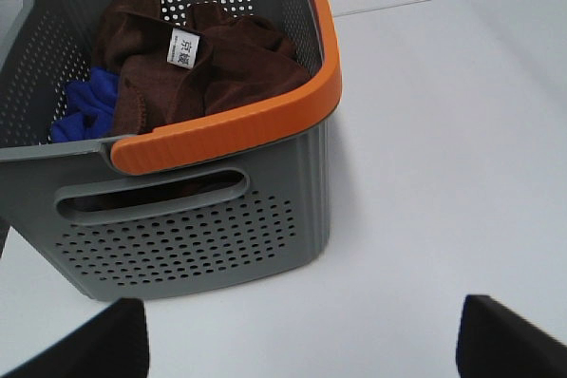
How far are you from the dark reddish-brown towel seen at x=204, y=71? Measure from the fingertips. Measure in cm.
approximately 37.1 cm
How far are you from the blue cloth seen at x=81, y=108? Measure from the fingertips. Measure in cm.
approximately 42.5 cm
